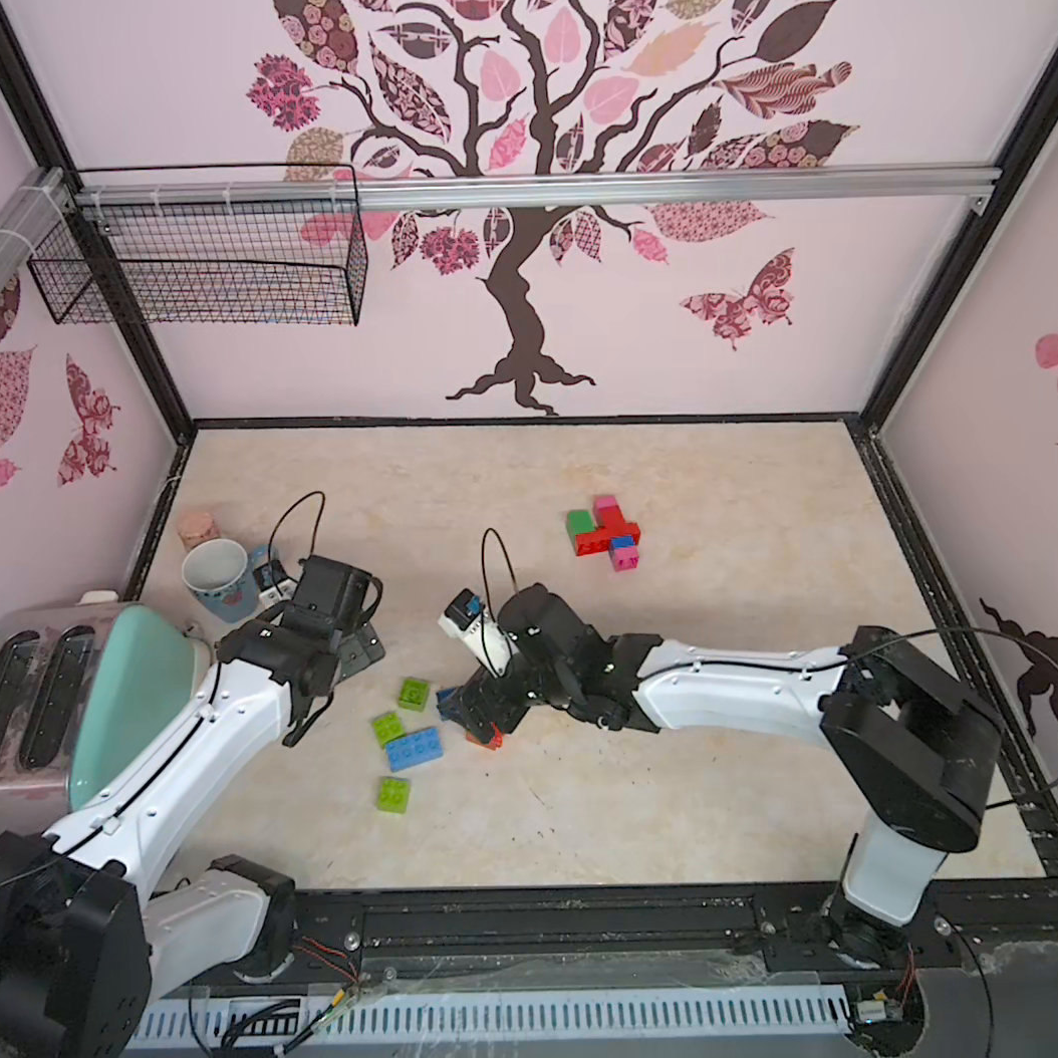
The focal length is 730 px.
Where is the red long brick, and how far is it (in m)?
(587, 543), 1.056 m
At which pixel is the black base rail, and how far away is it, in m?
(407, 937), 0.765 m
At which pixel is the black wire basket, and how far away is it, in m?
(108, 264), 1.000 m
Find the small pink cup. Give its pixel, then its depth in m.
(195, 528), 0.956 m
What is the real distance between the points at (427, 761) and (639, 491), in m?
0.523
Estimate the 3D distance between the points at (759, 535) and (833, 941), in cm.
52.8
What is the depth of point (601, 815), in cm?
83.7
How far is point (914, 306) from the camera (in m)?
1.121
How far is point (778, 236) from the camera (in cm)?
104.1
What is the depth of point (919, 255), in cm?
108.4
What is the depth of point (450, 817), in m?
0.840
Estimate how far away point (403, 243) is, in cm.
103.0
